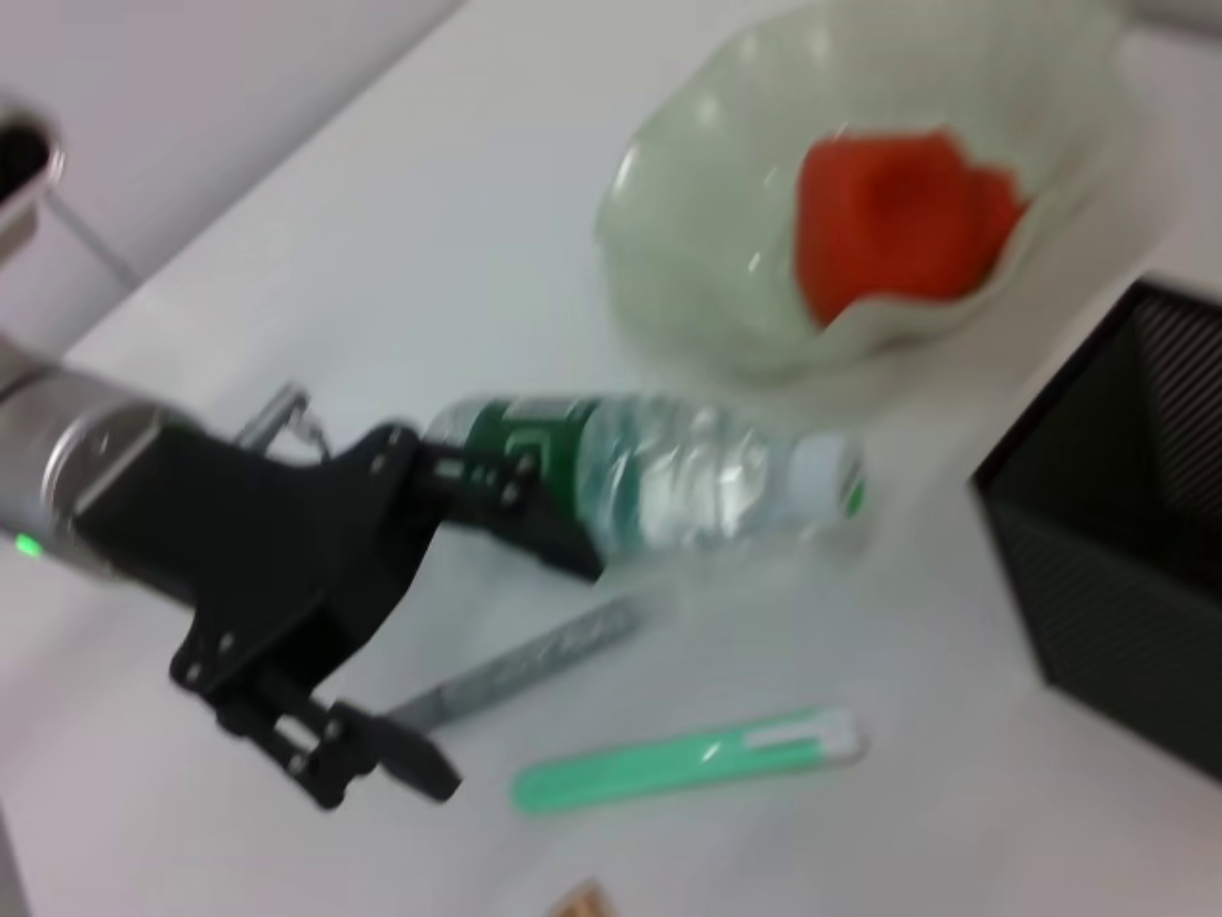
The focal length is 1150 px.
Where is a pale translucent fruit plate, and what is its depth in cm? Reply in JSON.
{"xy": [1016, 75], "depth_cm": 47.9}
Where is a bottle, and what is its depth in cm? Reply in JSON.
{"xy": [659, 472], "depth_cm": 41.1}
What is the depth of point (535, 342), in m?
0.56
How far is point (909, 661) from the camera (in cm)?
38.1
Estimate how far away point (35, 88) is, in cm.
71.9
